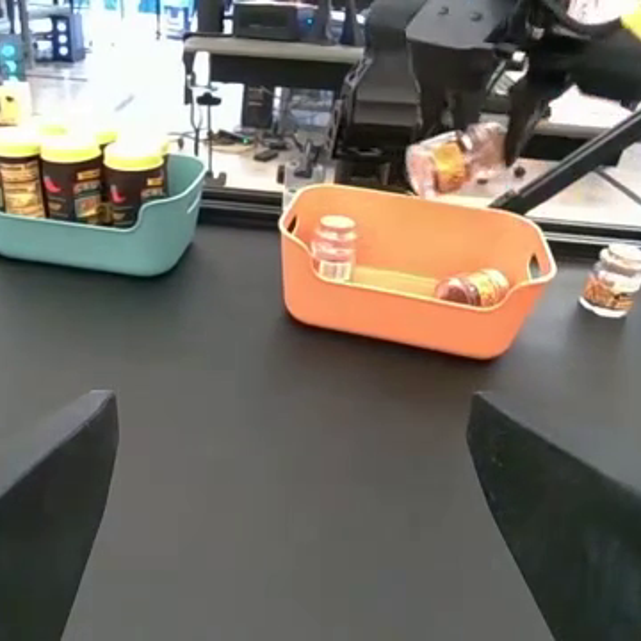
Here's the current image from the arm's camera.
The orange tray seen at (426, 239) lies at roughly 54 centimeters from the camera.
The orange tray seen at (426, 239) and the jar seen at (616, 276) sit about 17 centimeters from each other.
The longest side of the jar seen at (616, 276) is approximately 7 centimeters.
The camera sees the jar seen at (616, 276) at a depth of 51 centimeters.
